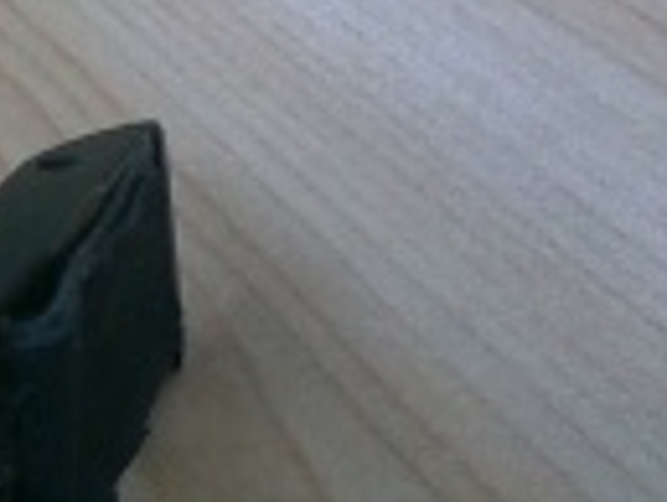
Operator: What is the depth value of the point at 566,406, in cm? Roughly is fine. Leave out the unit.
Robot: 10
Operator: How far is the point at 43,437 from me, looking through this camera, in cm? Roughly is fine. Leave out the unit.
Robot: 7
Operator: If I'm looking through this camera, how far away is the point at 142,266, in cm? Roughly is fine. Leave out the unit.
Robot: 9
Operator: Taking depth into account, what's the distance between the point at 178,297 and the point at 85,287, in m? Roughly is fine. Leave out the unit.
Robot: 0.04
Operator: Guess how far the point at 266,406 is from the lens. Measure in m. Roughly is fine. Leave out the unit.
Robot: 0.11
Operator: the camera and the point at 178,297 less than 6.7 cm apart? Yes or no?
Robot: no
